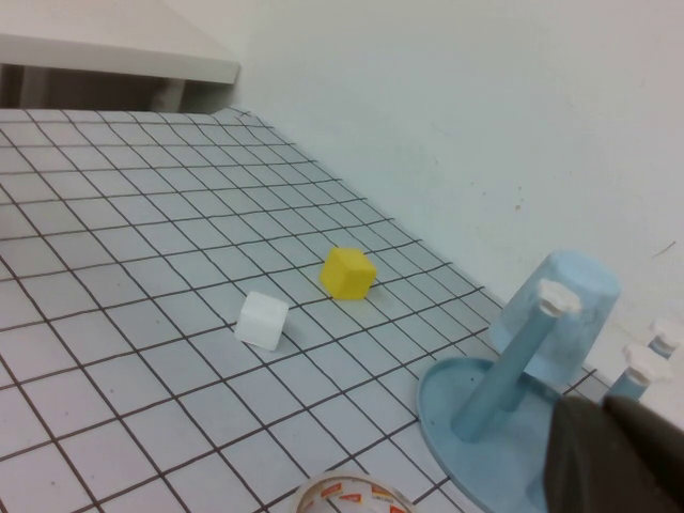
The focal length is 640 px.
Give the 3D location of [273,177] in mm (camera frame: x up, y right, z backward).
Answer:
(91, -64, -676)

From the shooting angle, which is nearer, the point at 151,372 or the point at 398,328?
the point at 151,372

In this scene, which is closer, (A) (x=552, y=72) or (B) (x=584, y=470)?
(B) (x=584, y=470)

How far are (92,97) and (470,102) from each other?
1.593 ft

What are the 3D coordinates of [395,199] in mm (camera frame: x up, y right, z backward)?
(70, 67, -698)

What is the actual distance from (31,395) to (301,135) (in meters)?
0.50

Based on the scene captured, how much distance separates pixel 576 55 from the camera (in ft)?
1.80

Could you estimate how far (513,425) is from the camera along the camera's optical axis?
0.47 m

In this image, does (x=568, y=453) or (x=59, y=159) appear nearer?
(x=568, y=453)

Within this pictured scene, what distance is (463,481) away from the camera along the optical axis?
0.40m

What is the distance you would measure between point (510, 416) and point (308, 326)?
163mm

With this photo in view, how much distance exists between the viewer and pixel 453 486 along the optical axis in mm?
403

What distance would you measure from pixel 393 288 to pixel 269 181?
18.6 cm

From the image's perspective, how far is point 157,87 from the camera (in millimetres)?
858

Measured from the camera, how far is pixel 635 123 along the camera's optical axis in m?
0.53

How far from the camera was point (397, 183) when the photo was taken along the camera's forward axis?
69.3cm

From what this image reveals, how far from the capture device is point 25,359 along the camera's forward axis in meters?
0.37

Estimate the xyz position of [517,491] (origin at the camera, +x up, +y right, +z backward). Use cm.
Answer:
(-14.5, 11.8, -41.6)

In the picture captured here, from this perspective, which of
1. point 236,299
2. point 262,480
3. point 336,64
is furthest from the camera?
point 336,64

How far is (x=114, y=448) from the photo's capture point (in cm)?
34.2

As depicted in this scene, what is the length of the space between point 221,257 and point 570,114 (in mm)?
321

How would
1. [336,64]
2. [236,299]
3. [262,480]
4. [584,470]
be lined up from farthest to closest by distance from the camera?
[336,64] → [236,299] → [262,480] → [584,470]

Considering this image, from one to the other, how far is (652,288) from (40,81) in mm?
704
